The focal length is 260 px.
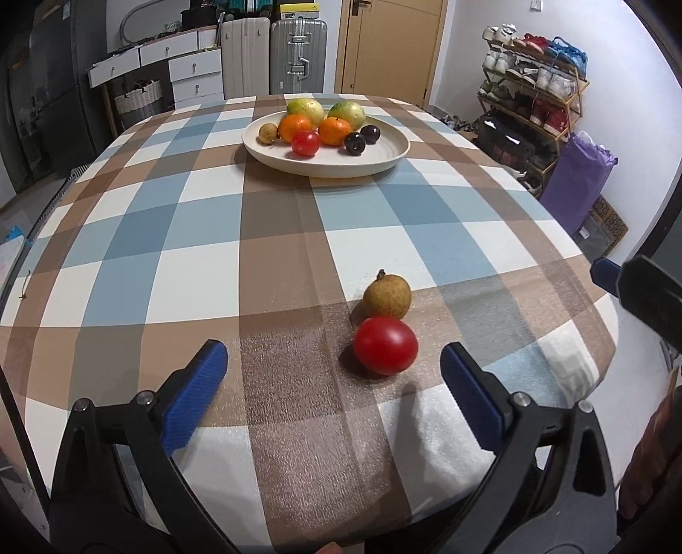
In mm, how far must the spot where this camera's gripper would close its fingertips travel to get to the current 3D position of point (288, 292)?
46

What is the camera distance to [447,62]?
5.753 feet

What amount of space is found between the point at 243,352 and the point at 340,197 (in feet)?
0.52

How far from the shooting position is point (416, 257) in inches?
7.49

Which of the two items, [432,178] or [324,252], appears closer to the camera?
[324,252]

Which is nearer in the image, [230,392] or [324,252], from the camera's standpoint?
[230,392]

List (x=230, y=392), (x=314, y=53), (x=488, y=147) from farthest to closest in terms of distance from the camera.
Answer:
(x=314, y=53), (x=488, y=147), (x=230, y=392)

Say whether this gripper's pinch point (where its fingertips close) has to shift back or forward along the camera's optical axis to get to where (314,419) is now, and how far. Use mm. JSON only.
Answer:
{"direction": "back", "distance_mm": 18}

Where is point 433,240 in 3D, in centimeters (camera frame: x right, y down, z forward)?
(8.3, -2.1, 20.5)

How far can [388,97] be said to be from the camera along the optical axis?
2077 millimetres

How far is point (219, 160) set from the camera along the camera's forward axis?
273mm

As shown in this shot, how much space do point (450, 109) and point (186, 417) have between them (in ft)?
8.83

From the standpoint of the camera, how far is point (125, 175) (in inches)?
10.06

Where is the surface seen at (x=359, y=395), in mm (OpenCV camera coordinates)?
(14, 66, 123)

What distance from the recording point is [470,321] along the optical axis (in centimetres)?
15.6

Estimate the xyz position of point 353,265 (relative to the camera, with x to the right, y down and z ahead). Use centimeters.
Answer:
(1.4, -0.1, 18.1)

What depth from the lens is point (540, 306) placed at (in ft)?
0.55

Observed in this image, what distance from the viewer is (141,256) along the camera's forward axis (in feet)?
0.56

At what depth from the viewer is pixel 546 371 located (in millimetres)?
129

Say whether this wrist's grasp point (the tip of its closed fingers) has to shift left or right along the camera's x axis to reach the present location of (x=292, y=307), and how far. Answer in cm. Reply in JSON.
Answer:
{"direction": "left", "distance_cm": 2.4}

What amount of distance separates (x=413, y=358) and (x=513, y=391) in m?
0.08

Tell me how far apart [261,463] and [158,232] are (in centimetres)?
19.4

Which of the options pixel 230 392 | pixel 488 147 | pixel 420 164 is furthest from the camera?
pixel 488 147

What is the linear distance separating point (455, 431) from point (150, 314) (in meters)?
0.20

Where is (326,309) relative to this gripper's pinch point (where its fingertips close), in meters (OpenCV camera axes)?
(-0.004, -0.009, 0.025)

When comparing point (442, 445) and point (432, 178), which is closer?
point (442, 445)

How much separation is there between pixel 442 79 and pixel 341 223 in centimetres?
269.1
